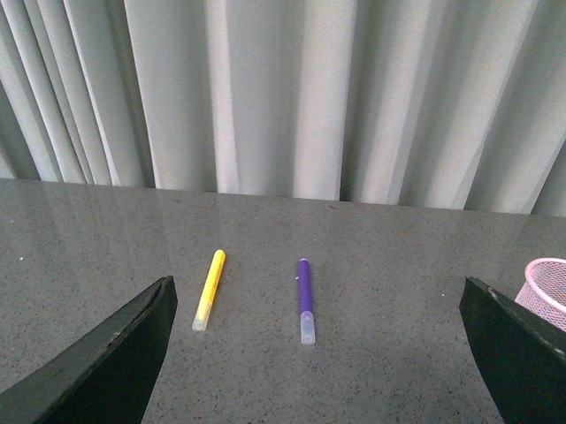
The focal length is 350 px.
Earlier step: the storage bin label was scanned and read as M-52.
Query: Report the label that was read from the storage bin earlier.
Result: M-52
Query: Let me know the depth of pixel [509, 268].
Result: 51.9 centimeters
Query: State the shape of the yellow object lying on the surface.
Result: Long, thin and stick-like
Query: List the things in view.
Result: A yellow marker, a purple marker, part of a pink basket-like container, a pale curtain, a dark grey surface and two black gripper fingers are in view.
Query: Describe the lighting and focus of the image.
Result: The scene is evenly and softly lit, and the image is mostly sharp.
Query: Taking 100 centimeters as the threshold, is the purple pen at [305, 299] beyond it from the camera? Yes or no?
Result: no
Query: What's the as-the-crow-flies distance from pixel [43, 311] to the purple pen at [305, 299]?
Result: 30.9 centimeters
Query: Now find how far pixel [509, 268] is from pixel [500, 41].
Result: 33.3 centimeters
